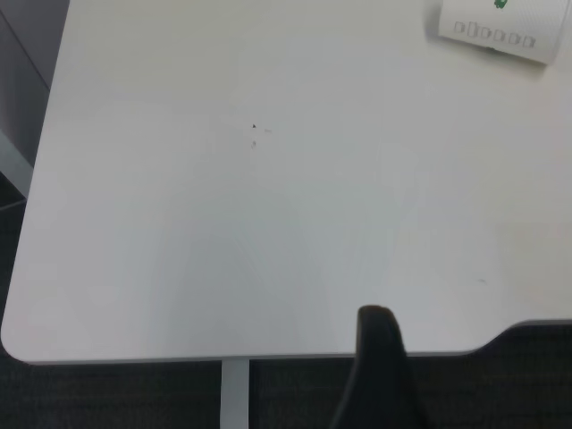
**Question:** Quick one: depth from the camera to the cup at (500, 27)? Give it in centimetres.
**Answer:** I'd say 56.0 centimeters.

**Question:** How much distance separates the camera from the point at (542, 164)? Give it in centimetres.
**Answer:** Roughly 54.8 centimeters from the viewpoint.

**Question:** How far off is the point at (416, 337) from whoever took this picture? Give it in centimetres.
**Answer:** Somewhere near 47.8 centimeters.

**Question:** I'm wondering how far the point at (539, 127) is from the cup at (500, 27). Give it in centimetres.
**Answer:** Estimated: 10.9 centimeters.

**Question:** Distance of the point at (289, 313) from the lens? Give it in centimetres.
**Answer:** Its depth is about 49.1 centimeters.

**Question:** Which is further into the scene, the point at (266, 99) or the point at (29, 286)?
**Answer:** Probably the point at (266, 99).

